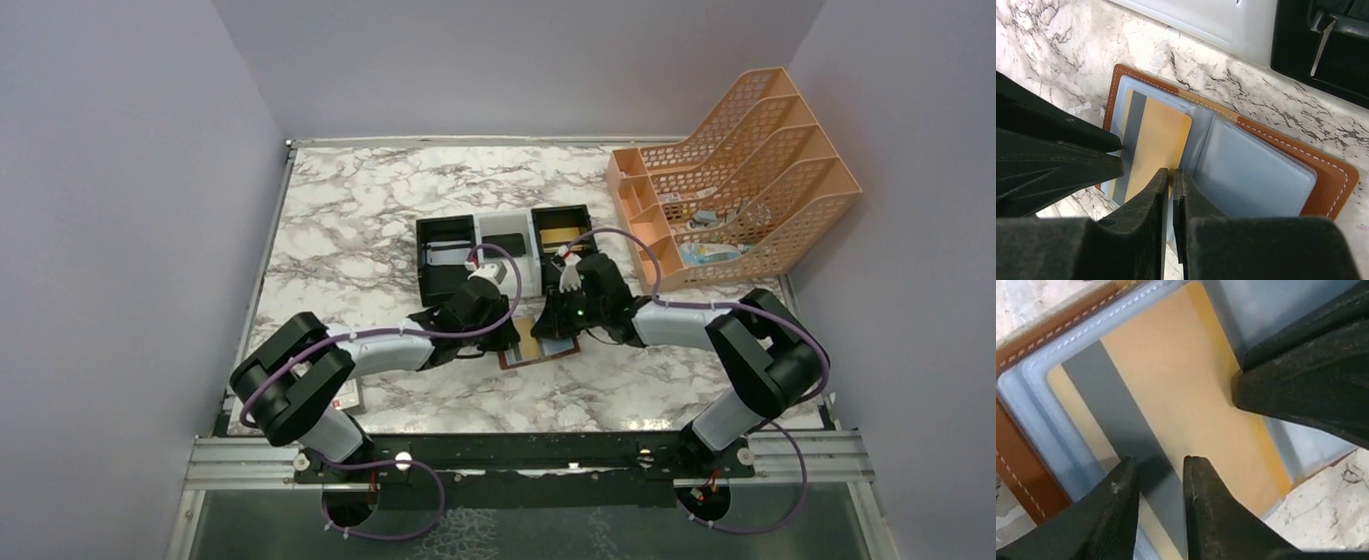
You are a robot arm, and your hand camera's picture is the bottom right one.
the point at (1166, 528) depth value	16.7 centimeters
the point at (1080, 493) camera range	15.1 centimeters
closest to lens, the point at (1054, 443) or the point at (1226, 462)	the point at (1054, 443)
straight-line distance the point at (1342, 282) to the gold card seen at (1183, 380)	6.9 centimeters
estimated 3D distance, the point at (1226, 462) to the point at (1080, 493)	4.9 centimeters
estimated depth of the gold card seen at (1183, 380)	15.6 centimeters
